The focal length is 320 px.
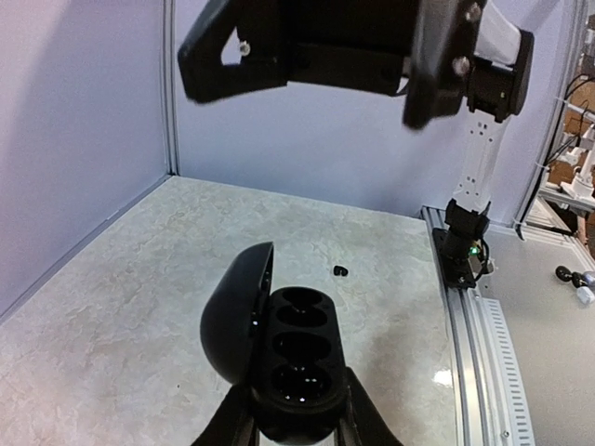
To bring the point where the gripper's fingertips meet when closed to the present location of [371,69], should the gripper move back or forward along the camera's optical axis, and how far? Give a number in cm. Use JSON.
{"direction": "forward", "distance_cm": 3.1}

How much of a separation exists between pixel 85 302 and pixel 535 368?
75.4 centimetres

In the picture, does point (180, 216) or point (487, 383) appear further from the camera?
point (180, 216)

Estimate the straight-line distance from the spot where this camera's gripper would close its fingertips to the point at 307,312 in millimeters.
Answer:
23

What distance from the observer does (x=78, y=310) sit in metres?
0.420

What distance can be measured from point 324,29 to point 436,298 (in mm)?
518

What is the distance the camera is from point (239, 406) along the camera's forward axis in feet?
0.229

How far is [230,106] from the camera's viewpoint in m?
0.792

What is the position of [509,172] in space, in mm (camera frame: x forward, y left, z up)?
(691, -558, 120)

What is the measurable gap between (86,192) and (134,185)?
177mm

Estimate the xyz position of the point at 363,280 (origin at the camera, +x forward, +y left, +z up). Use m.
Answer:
(0.552, -0.122, -0.111)

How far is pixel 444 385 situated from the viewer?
0.367 meters

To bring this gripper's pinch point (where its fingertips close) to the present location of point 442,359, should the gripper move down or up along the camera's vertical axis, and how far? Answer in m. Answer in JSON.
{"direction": "down", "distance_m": 0.158}

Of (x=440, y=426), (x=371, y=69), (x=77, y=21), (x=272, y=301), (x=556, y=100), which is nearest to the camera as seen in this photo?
(x=272, y=301)

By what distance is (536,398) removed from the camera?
328 mm

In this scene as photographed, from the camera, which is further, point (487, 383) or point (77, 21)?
point (77, 21)

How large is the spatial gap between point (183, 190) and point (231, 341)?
0.783m

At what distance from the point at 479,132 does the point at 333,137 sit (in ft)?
1.313

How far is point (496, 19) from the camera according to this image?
25.8 cm

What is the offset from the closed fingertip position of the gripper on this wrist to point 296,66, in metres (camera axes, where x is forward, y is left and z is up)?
(0.041, 0.000, 0.122)

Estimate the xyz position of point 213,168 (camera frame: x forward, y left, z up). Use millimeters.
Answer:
(899, 239, 145)

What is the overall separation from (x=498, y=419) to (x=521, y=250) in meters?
0.499

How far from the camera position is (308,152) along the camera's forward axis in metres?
0.807

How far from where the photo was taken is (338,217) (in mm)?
732

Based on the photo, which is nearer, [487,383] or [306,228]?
[487,383]

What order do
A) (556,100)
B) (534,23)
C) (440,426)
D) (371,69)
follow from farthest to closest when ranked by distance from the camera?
(556,100) > (534,23) > (440,426) > (371,69)

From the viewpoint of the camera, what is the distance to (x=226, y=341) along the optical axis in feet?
0.208
